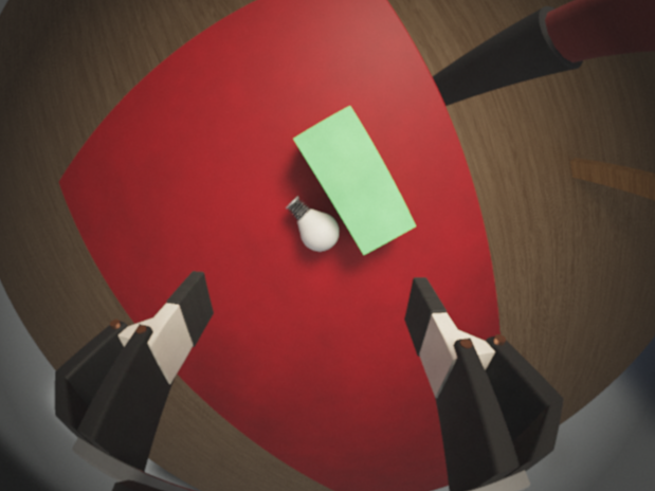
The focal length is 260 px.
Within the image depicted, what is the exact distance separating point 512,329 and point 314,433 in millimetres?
1609

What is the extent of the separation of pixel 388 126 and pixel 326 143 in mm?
76

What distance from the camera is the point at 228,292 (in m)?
0.289

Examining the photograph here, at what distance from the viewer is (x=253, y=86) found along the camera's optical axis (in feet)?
0.696

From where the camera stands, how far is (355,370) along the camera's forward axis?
32.9 centimetres

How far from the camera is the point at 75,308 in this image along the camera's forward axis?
141.6cm

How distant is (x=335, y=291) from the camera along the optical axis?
0.285 meters

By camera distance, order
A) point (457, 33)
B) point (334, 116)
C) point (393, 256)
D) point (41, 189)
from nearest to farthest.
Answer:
point (334, 116) → point (393, 256) → point (457, 33) → point (41, 189)

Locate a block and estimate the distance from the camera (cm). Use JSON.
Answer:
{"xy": [356, 179], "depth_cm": 20.1}

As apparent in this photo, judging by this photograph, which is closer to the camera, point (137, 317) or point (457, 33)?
point (137, 317)

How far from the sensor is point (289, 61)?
20.4cm

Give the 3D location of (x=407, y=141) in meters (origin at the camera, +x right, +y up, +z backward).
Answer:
(0.077, 0.101, -0.229)

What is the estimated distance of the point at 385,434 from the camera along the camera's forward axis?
39.7 cm

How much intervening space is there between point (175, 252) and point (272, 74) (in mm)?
224

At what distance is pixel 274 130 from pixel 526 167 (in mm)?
1364

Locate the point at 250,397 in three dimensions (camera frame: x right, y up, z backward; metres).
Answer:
(-0.126, -0.246, -0.359)

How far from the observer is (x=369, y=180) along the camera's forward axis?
20.1 cm

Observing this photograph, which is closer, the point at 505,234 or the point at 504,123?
the point at 504,123

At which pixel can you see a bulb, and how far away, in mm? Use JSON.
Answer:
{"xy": [314, 226], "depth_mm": 226}
